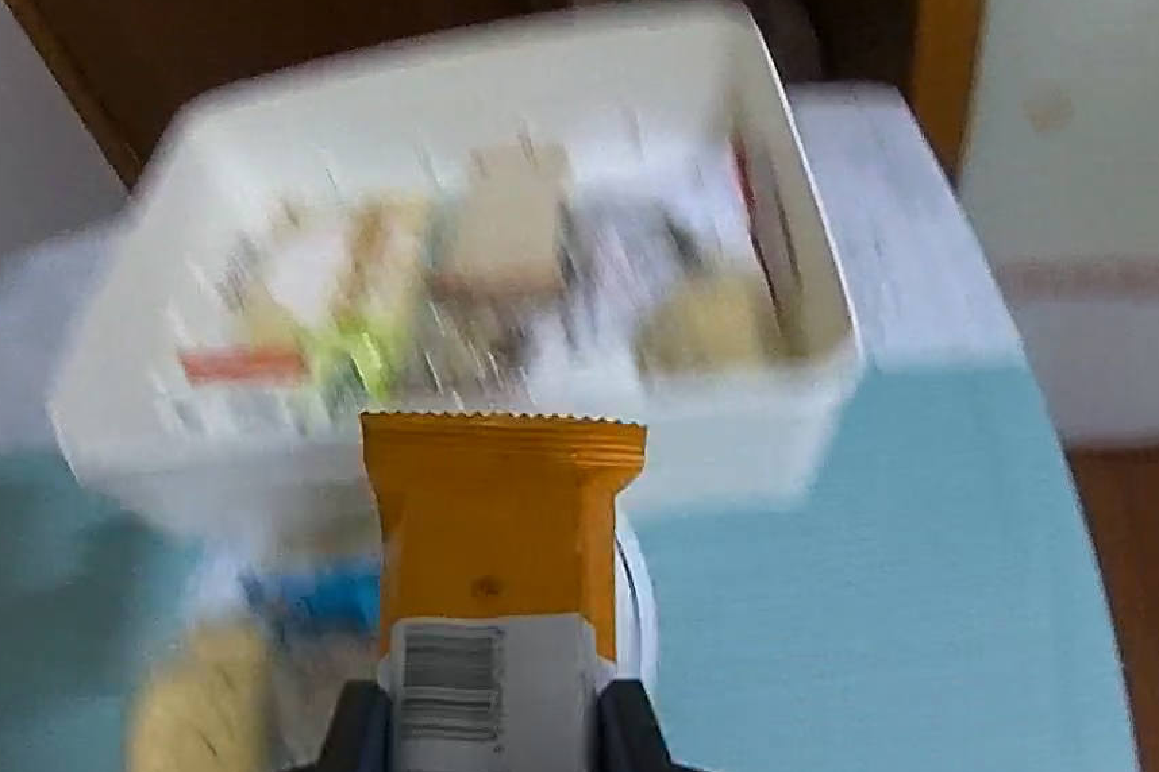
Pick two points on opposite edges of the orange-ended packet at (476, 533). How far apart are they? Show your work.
True size ≈ 3.9 cm
Endpoints: (382, 530), (615, 539)
Size in pixels = √((615 − 382)² + (539 − 530)²) = 233 px
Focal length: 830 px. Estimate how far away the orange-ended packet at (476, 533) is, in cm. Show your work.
Depth = focal length × true size ÷ size in pixels = 830 × 3.9 ÷ 233 = 13.9 cm
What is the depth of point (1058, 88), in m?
0.504
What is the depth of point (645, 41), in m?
0.369
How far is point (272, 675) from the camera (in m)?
0.312
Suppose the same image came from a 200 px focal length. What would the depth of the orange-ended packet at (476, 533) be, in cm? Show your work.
Depth = focal length × true size ÷ size in pixels = 200 × 3.9 ÷ 233 = 3.3 cm
